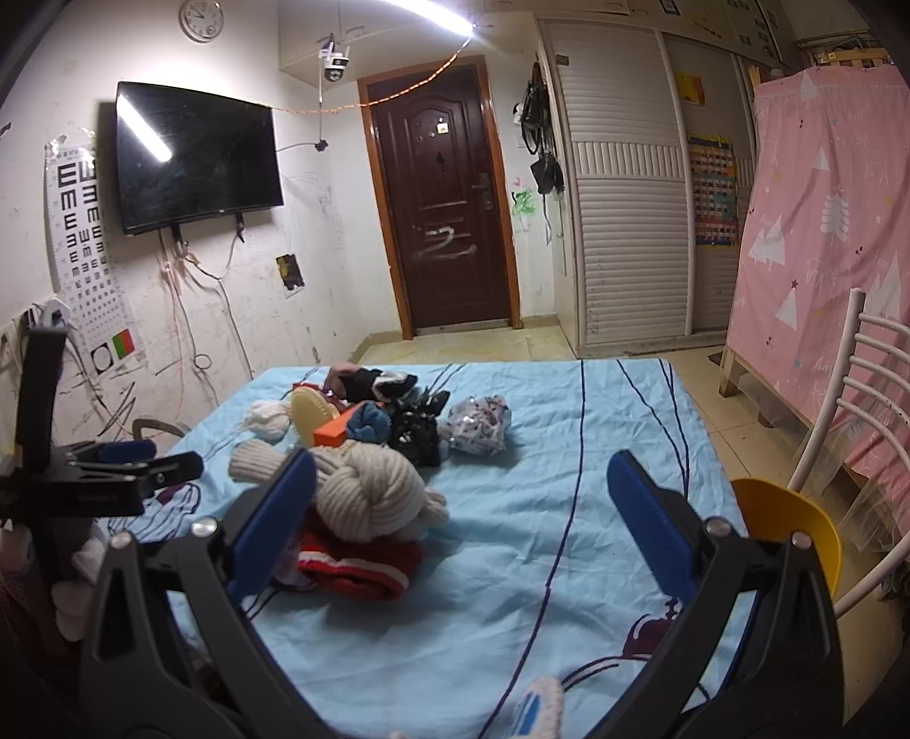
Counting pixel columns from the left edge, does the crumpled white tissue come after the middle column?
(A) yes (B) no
B

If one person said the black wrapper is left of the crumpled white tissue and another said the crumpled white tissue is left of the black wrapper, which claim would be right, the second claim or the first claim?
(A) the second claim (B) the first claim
A

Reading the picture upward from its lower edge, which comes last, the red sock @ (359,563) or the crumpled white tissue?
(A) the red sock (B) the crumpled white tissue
B

